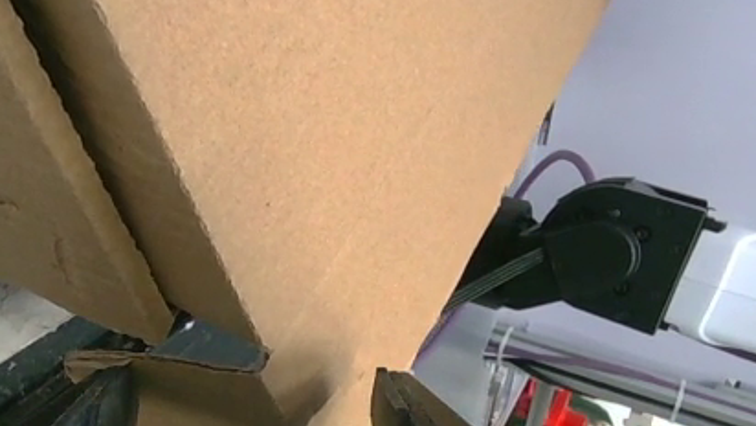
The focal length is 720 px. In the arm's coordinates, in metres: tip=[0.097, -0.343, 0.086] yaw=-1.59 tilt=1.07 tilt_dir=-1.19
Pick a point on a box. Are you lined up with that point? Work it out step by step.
Box: at (232, 85)
Where the gripper would land if it went straight down: (252, 386)
Error right in the picture ≈ -0.018 m
Error up in the picture ≈ 0.067 m
Picture right, in the arm's axes = (cos(yaw), sin(yaw)) = (cos(-1.59), sin(-1.59)) = (-0.019, -1.000)
Picture up, in the arm's axes = (-sin(yaw), cos(yaw)) = (1.000, -0.019)
Move = error right × picture right + error up × picture up = -0.018 × (-0.019, -1.000) + 0.067 × (1.000, -0.019) = (0.067, 0.017) m
Target = tip + move = (0.097, -0.343) + (0.067, 0.017) = (0.164, -0.326) m
Length of the move = √(0.067² + 0.017²) = 0.069 m
Lined up (within 0.02 m)? 0.069 ≥ 0.02, so no
